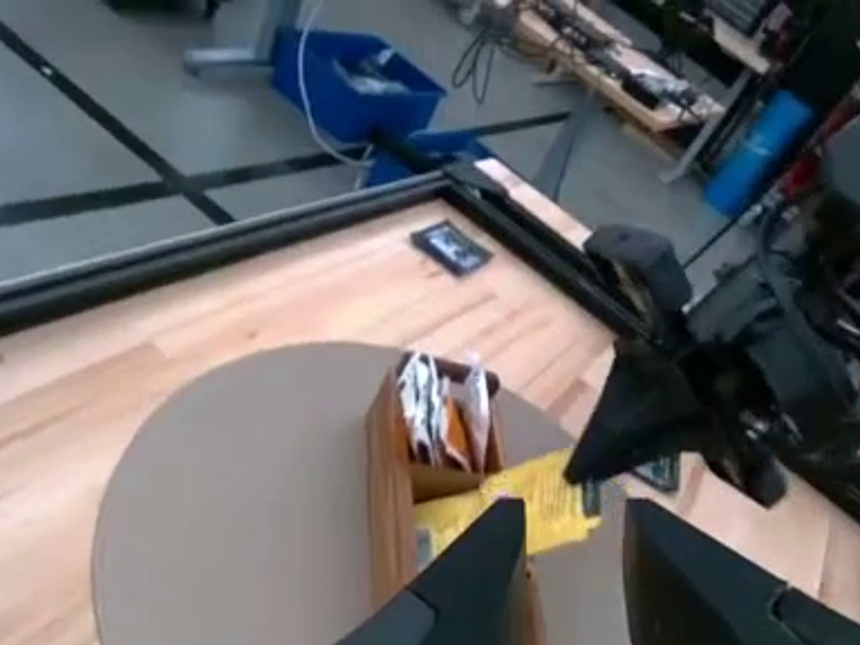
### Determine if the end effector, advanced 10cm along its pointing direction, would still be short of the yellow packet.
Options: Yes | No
Yes

